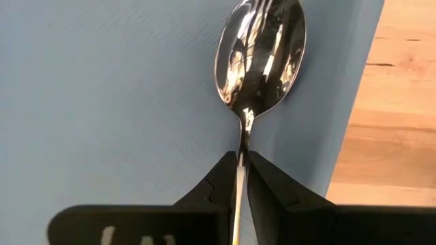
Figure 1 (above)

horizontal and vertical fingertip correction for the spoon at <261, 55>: Right: 0.7cm / up: 5.0cm.
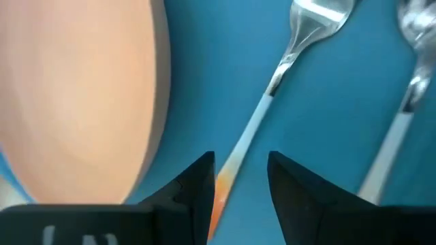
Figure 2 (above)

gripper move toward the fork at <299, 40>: Right: 2.8cm / up: 5.6cm / forward: 2.0cm.
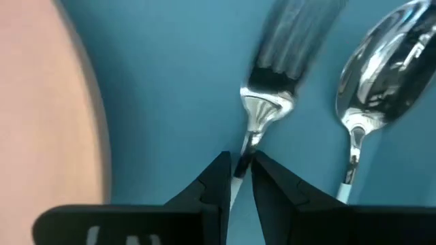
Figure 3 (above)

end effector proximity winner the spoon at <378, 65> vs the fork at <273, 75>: The fork.
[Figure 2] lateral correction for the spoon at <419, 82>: Right.
